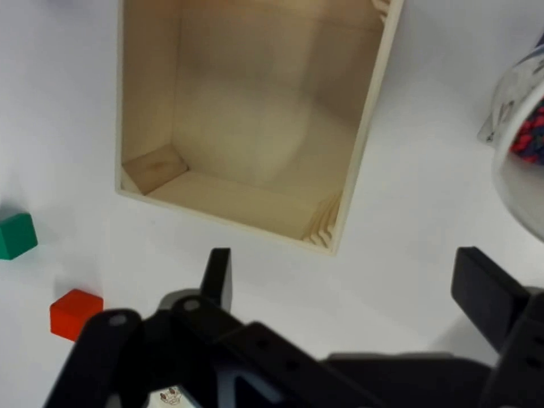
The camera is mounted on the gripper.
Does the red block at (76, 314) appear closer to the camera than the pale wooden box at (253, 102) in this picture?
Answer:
No
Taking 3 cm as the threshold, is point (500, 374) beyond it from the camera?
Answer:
Yes
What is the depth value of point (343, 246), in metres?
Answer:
0.275 m
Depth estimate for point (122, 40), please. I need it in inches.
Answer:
8.2 in
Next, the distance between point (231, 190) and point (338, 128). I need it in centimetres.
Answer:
7.6 cm
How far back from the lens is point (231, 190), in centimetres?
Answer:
26.3 cm
